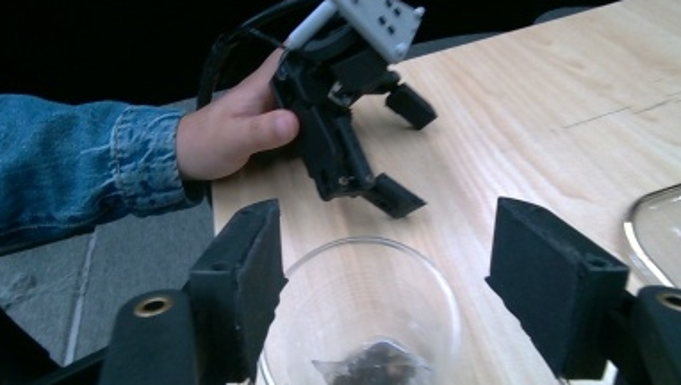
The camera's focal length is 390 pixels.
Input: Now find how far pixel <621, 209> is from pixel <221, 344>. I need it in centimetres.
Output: Estimated: 27.6cm.
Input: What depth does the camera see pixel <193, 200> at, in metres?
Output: Somewhere near 0.312m.
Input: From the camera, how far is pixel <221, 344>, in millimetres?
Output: Its depth is about 71mm.
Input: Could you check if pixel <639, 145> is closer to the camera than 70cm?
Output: Yes
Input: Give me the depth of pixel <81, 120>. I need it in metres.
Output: 0.274m or so.
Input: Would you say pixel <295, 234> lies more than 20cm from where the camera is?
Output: Yes
